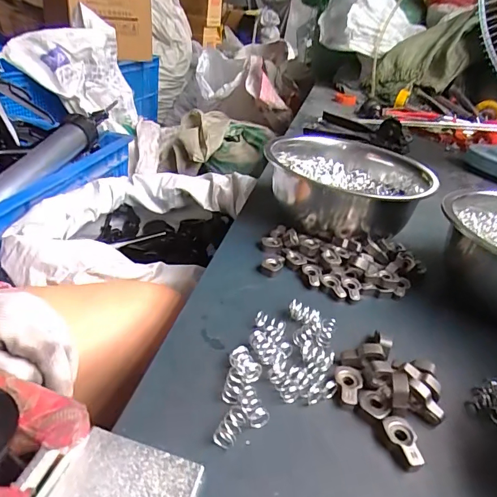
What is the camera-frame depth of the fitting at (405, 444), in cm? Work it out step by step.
Edge pixels: (386, 417), (423, 465)
True size across the line of sight ≈ 3.4 cm
Size in the image = sqrt((423 - 386)^2 + (465 - 417)^2) = 61 px
Focal length ≈ 420 px
Depth = focal length * true size / size in the image = 420 * 3.4 / 61 = 23.4 cm
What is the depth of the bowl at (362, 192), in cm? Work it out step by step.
Edge pixels: (266, 159), (439, 181)
True size across the line of sight ≈ 19.5 cm
Size in the image = sqrt((439 - 266)^2 + (181 - 159)^2) = 174 px
Depth = focal length * true size / size in the image = 420 * 19.5 / 174 = 47.1 cm
